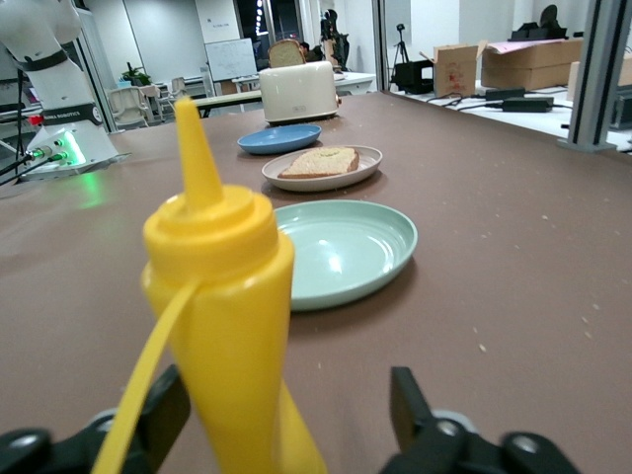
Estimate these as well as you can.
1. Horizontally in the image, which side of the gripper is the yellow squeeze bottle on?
Left
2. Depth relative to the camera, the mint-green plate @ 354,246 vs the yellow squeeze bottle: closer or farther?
Farther
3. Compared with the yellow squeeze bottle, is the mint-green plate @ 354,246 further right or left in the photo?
Right
